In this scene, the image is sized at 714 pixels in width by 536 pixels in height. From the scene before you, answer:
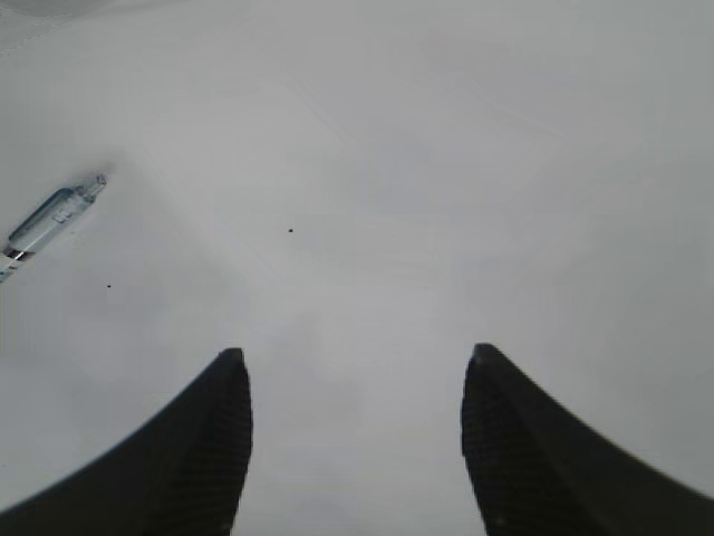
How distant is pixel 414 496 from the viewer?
33.1 cm

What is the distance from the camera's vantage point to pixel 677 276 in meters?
0.30

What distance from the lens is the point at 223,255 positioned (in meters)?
0.29

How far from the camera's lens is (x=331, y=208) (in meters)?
0.29

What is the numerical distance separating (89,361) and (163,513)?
271mm

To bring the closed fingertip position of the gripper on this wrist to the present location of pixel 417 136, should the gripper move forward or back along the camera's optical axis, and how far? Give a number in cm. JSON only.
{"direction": "forward", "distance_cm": 16.1}

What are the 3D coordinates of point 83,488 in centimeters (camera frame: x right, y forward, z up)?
(-3.5, 6.9, -3.0)

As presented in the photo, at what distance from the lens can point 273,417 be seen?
0.32m

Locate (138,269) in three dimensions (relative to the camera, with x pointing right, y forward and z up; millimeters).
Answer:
(-119, 296, -12)

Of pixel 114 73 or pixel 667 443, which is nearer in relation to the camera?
pixel 114 73

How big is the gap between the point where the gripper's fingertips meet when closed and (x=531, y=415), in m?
0.04

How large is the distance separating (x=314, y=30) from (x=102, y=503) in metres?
0.25

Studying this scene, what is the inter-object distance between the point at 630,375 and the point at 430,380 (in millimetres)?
115

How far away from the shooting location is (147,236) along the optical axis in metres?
0.29

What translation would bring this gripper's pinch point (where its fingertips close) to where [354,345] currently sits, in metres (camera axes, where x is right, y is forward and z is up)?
(-0.002, 0.187, -0.030)

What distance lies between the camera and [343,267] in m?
0.30

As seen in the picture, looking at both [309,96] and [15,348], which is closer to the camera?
[309,96]

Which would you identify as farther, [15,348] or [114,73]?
[15,348]

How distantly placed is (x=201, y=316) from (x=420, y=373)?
0.13 m

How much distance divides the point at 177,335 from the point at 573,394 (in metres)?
0.23

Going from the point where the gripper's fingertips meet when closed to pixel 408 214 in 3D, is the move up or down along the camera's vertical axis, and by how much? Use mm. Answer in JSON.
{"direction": "up", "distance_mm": 43}

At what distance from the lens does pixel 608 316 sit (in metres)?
0.31

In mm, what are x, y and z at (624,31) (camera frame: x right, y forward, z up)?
(131, 273, 106)

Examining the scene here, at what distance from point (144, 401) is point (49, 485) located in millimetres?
79

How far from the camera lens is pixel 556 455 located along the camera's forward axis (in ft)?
0.25
